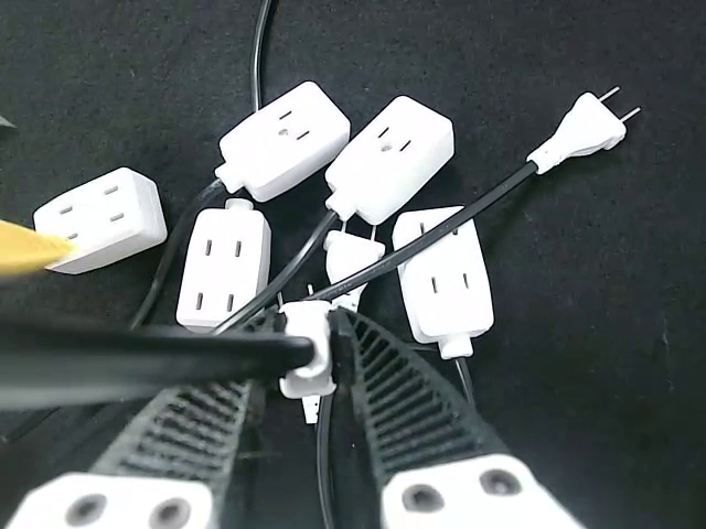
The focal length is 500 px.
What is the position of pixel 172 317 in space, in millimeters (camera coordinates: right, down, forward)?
(-72, 25, 209)

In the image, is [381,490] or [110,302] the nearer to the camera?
[381,490]

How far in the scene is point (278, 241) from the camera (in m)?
0.213

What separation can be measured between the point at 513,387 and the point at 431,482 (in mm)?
124

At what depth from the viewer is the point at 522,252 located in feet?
0.662

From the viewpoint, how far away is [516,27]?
0.228 m

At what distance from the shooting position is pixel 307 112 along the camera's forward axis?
206mm

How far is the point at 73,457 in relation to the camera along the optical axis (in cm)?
19.9

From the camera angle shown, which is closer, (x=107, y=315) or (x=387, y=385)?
(x=387, y=385)

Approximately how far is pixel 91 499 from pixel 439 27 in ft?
0.747

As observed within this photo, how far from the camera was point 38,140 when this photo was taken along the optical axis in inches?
9.44

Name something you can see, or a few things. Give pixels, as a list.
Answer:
- white two-prong plug (310, 320)

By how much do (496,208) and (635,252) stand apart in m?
0.055

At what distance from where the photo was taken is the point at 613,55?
220 mm

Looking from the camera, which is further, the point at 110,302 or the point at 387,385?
the point at 110,302

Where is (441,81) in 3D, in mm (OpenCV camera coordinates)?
(43, -79, 225)

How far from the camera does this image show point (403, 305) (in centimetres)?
20.1

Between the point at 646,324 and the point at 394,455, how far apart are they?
14.9 centimetres
